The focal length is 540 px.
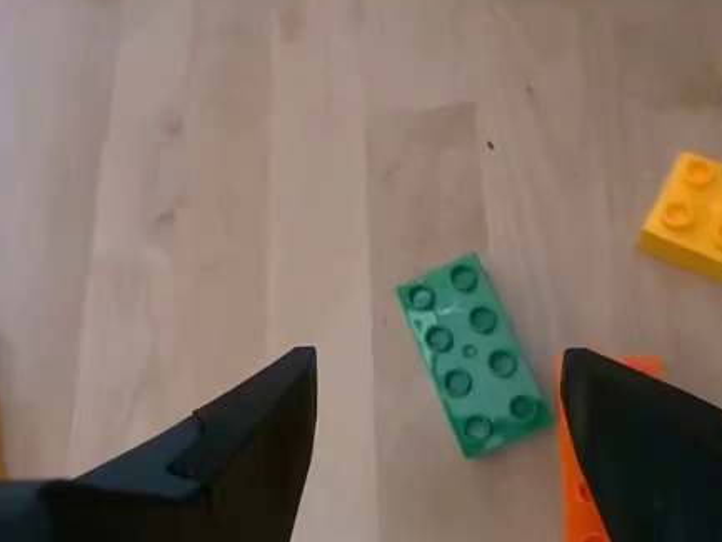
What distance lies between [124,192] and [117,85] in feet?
0.214

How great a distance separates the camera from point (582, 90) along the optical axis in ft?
0.702

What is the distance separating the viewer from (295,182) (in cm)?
24.4

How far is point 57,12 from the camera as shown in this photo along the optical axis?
328 millimetres

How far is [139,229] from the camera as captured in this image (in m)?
0.263

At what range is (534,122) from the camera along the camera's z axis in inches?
8.53

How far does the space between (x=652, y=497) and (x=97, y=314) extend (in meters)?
0.247

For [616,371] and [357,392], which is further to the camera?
[357,392]

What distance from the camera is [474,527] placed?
0.181m

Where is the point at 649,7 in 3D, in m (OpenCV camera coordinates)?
(0.118, -0.107, 0.215)

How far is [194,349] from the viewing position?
0.772ft

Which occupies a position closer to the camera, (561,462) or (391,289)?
(561,462)

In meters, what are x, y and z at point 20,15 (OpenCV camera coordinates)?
(-0.204, -0.153, 0.338)

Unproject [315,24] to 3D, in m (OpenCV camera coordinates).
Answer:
(-0.022, -0.119, 0.266)

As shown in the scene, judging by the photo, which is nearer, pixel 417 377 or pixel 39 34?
pixel 417 377

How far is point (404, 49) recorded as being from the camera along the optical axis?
24.6cm

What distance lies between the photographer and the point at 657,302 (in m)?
0.183

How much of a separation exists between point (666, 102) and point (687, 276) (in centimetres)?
6.9

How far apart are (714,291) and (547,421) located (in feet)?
0.249

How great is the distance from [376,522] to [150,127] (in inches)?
8.50

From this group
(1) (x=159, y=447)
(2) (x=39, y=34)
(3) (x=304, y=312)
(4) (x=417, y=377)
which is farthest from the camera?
(2) (x=39, y=34)

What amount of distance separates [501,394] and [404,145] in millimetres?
114

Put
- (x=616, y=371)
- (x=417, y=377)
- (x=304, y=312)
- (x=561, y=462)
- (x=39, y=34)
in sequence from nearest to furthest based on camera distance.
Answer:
(x=616, y=371), (x=561, y=462), (x=417, y=377), (x=304, y=312), (x=39, y=34)
